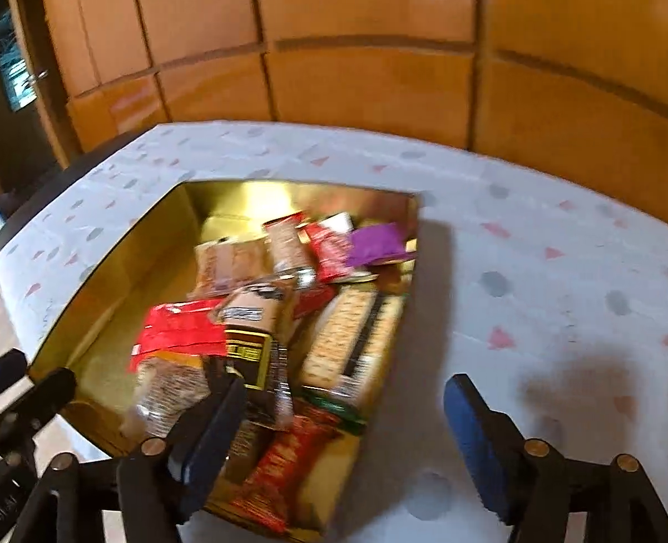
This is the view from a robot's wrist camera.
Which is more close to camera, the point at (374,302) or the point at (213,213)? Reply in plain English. The nearer one is the point at (374,302).
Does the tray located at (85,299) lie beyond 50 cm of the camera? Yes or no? No.
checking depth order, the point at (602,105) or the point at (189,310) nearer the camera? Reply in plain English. The point at (189,310) is the nearer one.
